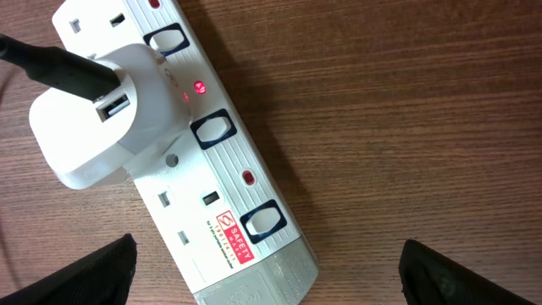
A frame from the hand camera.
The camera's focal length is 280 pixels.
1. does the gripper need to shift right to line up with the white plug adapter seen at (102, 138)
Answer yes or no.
No.
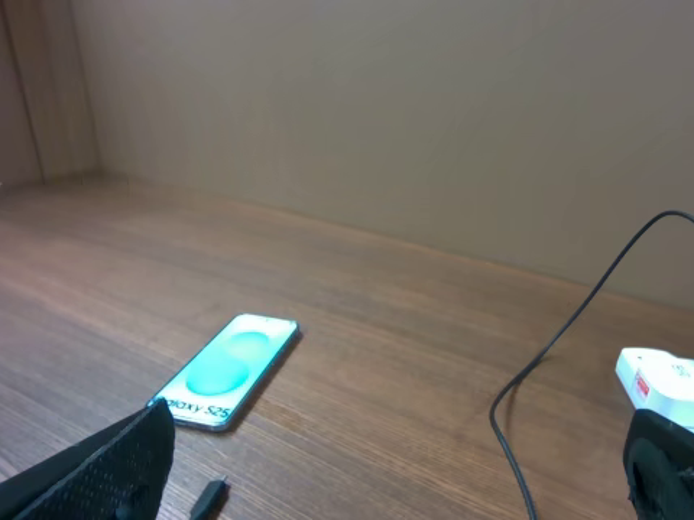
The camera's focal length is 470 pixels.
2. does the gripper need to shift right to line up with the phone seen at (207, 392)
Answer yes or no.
No.
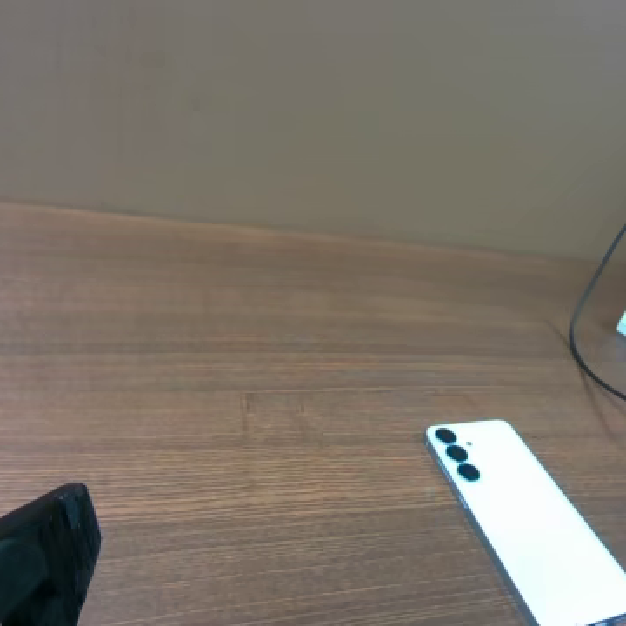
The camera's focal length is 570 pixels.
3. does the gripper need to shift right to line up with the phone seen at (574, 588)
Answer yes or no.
Yes.
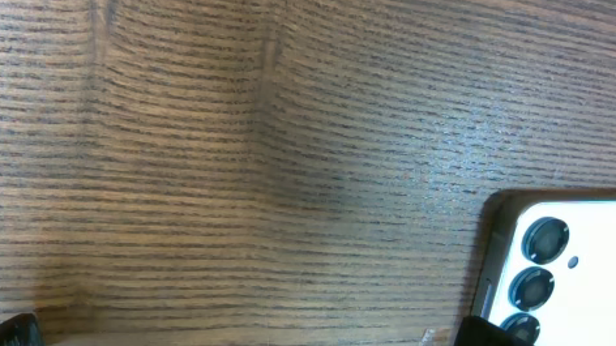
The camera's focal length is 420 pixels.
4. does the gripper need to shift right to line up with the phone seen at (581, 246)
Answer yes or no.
Yes.
